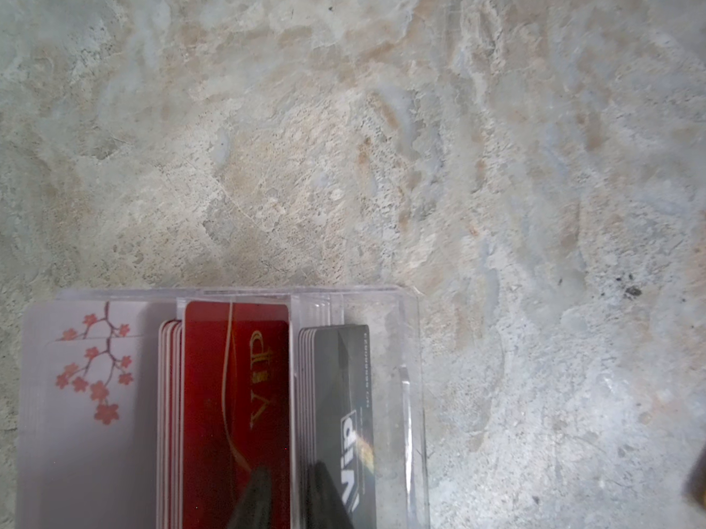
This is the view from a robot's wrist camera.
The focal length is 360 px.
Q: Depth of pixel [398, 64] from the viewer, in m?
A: 0.176 m
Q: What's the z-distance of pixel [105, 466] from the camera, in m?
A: 0.085 m
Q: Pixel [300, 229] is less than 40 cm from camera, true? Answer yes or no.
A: yes
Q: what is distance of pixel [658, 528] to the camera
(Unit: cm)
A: 16.5 cm
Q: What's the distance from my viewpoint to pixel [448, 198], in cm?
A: 17.1 cm
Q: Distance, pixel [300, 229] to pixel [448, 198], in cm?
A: 6.7 cm
